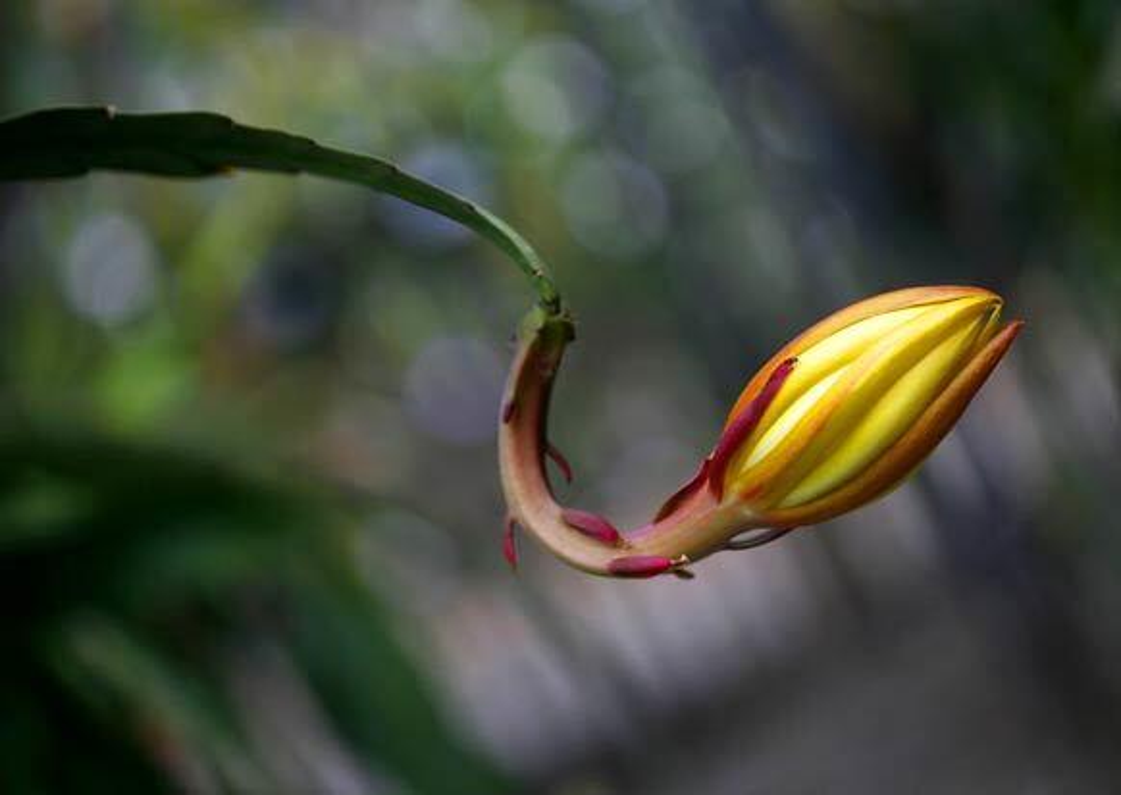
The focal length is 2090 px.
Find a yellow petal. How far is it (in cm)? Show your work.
Pixel: (854, 399)
Endpoints: (734, 489), (990, 293)
Size in the image = √((990 − 734)² + (489 − 293)²) = 322 px
Actual size ≈ 5.2 cm
Distance = focal length × actual size / size in the image = 2090 × 5.2 / 322 = 33.8 cm
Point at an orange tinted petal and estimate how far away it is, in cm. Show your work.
Pixel: (908, 441)
Endpoints: (777, 526), (1021, 328)
Size in the image = √((1021 − 777)² + (526 − 328)²) = 314 px
Actual size ≈ 5.1 cm
Distance = focal length × actual size / size in the image = 2090 × 5.1 / 314 = 33.9 cm
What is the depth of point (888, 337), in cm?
33.8
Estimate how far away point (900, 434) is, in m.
0.34
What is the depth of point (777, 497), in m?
0.34
